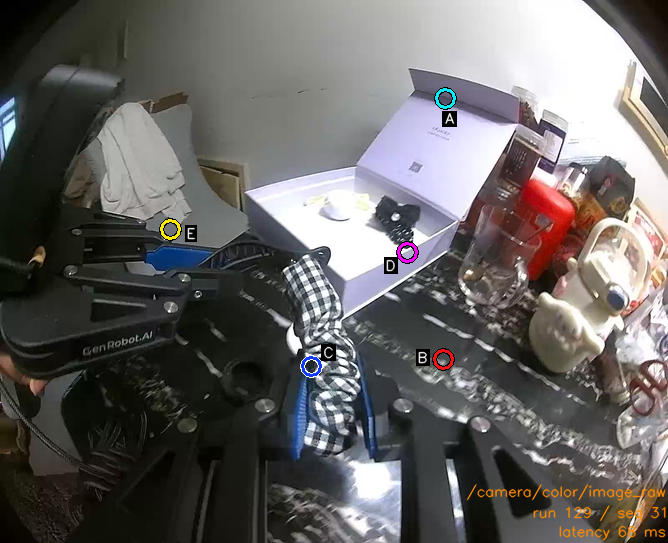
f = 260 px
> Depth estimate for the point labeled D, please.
Approximately 27.5 centimetres.
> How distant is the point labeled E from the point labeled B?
Approximately 88.5 centimetres.
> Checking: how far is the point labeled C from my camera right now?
Approximately 10.0 centimetres.
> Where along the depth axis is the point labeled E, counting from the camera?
Approximately 74.6 centimetres.
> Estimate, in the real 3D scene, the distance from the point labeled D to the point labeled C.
Approximately 21.0 centimetres.
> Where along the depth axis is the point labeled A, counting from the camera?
Approximately 35.5 centimetres.
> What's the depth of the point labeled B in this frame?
Approximately 24.5 centimetres.
